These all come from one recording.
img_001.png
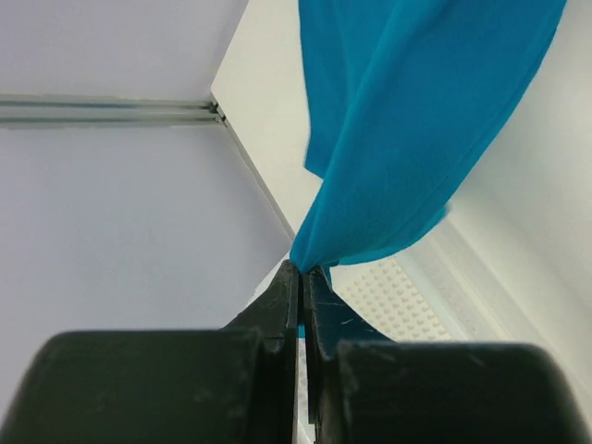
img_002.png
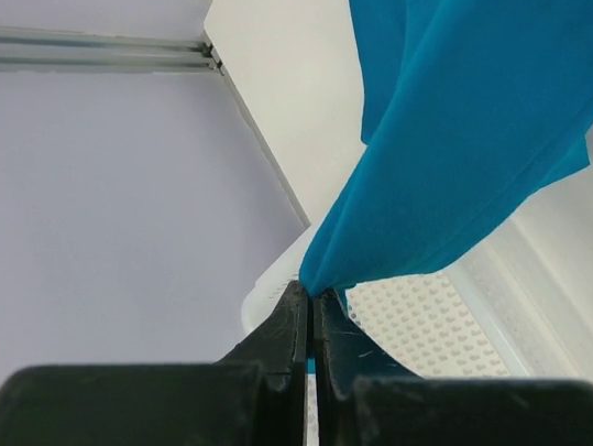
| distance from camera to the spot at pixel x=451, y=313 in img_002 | 14.9 inches |
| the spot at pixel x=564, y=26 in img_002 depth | 11.3 inches |
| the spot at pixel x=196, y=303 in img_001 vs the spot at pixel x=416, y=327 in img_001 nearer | The spot at pixel x=416, y=327 in img_001 |
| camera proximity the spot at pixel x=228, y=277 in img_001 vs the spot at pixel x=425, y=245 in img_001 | The spot at pixel x=425, y=245 in img_001 |
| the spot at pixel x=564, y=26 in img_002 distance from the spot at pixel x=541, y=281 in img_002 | 7.1 inches |
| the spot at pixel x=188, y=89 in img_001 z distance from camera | 23.3 inches |
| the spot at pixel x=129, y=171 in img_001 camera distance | 20.2 inches |
